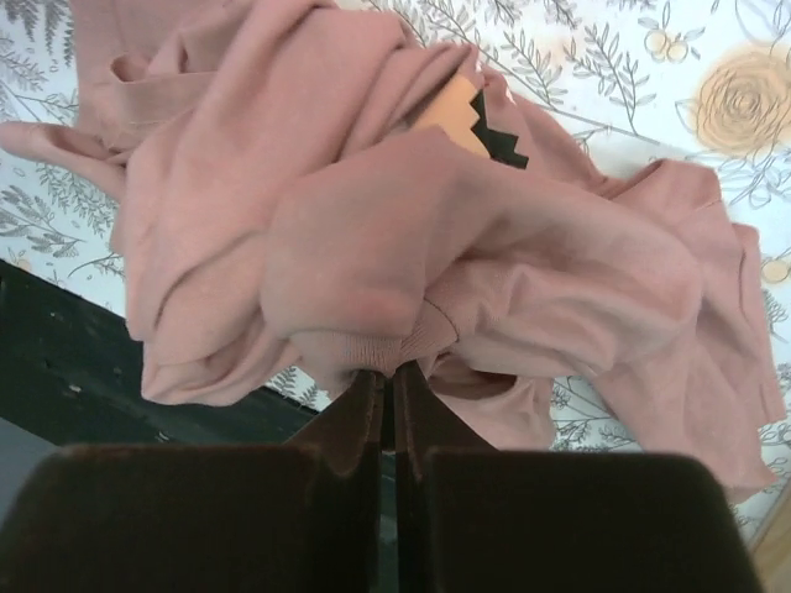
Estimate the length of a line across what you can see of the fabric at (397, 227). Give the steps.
Actual size ~ 31.8 cm
Opposite edges: (80, 174), (759, 288)
Apparent size = sqrt((759 - 80)**2 + (288 - 174)**2) = 689 px
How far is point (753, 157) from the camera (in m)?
0.215
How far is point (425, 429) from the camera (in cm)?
8.6
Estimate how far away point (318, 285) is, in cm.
13.2
